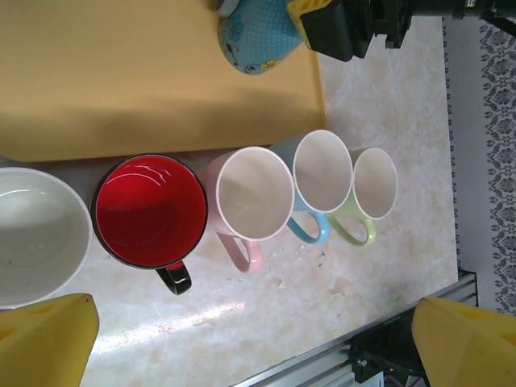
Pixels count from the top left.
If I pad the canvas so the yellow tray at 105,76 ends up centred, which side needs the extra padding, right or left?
Left.
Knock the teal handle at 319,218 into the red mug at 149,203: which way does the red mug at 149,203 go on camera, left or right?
Left.
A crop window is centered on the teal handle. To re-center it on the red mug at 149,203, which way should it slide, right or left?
Left.
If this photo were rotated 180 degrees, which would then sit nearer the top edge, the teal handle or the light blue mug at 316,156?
The teal handle.
